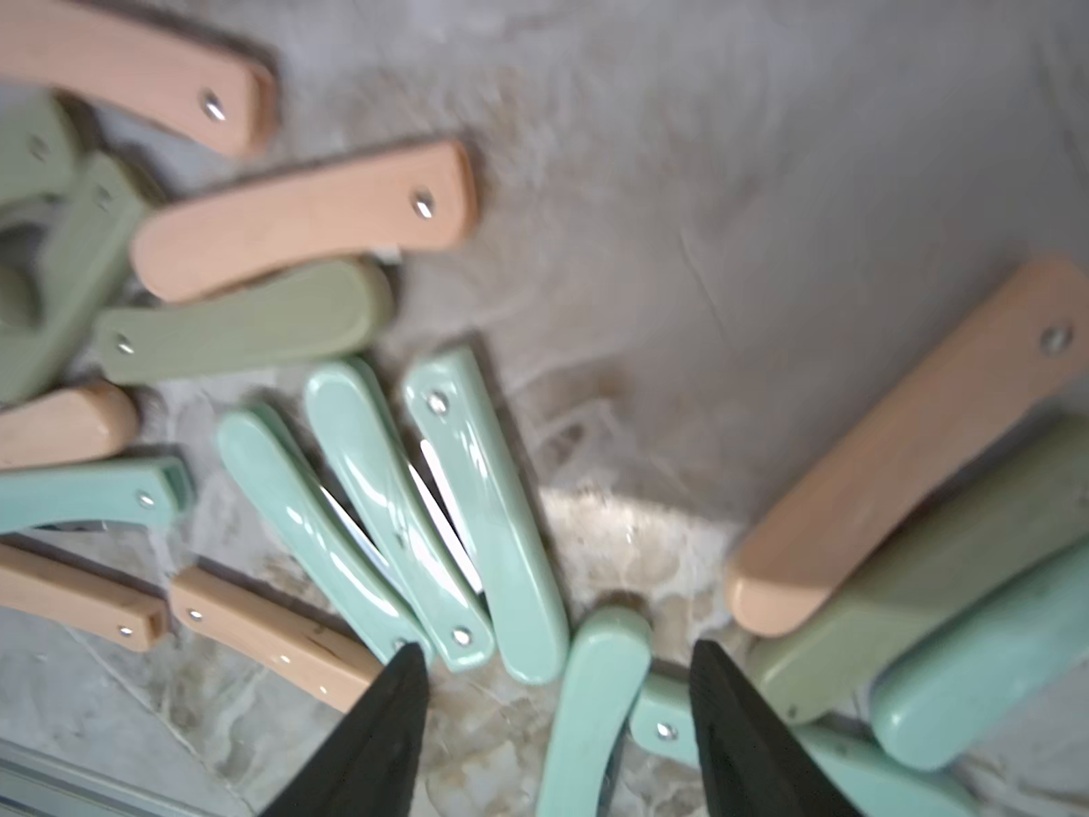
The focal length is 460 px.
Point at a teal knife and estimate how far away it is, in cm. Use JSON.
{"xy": [346, 404], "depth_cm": 12.6}
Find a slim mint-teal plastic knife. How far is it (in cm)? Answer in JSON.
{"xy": [1085, 597], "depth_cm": 10.2}
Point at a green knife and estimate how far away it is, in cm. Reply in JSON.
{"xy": [1076, 481], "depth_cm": 9.7}
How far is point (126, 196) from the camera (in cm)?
12.2
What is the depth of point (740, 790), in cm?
7.8
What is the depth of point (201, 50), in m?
0.109
